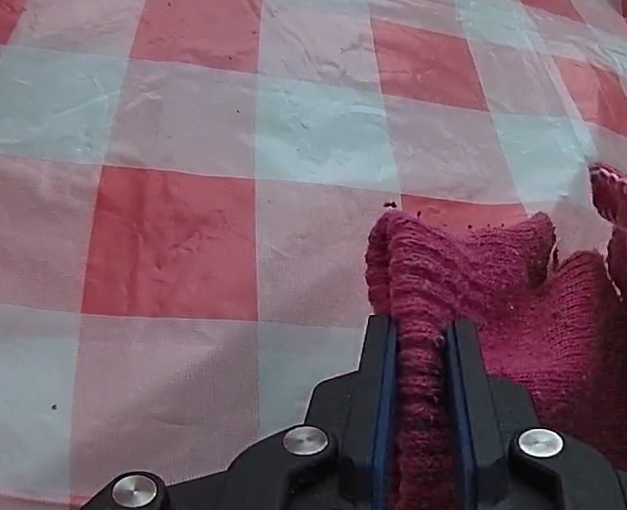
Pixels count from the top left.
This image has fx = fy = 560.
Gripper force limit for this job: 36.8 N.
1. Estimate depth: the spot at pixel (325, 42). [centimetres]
25.2 cm.
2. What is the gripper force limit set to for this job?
The gripper force limit is set to 36.8 N.
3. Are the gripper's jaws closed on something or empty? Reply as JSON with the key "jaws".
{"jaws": "closed on something"}
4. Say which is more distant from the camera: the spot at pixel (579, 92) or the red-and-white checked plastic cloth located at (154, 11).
The spot at pixel (579, 92).
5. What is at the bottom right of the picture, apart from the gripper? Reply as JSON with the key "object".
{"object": "dark pink knitted item"}
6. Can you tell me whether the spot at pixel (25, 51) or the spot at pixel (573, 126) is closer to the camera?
The spot at pixel (25, 51).
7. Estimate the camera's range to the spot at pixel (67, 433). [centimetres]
14.4 cm.
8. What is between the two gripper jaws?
Part of a ribbed, dark pink knitted fabric is between the two jaws.
